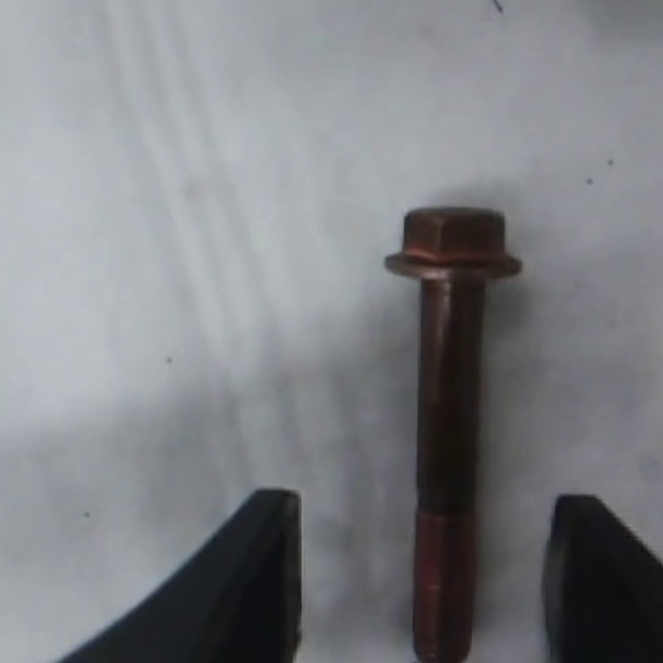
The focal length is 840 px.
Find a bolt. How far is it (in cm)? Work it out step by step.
Pixel: (450, 397)
Opposite edges: (449, 206), (476, 591)
Size in pixels = √((476 - 449)² + (591 - 206)²) = 386 px
Physical size ≈ 6.3 cm
Depth = focal length · physical size / size in pixels = 840 · 6.3 / 386 = 13.7 cm
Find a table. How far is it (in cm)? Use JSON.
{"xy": [79, 210], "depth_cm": 12.6}
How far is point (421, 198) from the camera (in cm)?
12.9
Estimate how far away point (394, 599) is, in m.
0.137
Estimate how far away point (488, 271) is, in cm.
12.2
